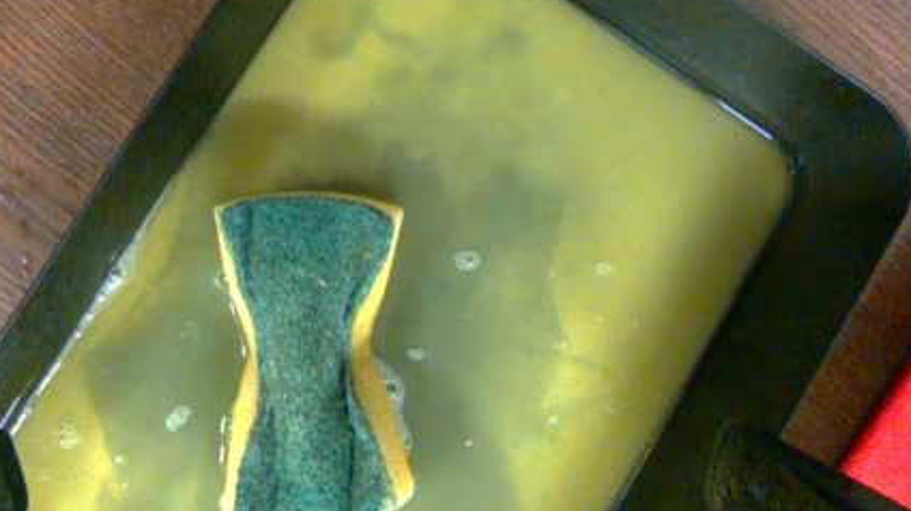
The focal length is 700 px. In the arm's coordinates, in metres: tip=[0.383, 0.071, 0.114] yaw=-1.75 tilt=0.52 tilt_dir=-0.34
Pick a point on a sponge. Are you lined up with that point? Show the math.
Sponge: pixel (319, 475)
Where the gripper would land: (335, 364)
Offset right in the image ≈ -0.004 m
Offset up in the image ≈ -0.028 m
Image right, in the arm's axes = (cos(yaw), sin(yaw)) = (cos(-1.75), sin(-1.75)) = (-0.178, -0.984)
Image up, in the arm's axes = (-sin(yaw), cos(yaw)) = (0.984, -0.178)
Move = offset right * image right + offset up * image up = -0.004 * (-0.178, -0.984) + (-0.028) * (0.984, -0.178) = (-0.027, 0.009) m
Goal = tip + move = (0.383, 0.071) + (-0.027, 0.009) = (0.356, 0.080) m
Distance to move = sqrt((-0.027)^2 + 0.009^2) = 0.028 m
Lined up (within 0.02 m)? 0.028 >= 0.02, so no
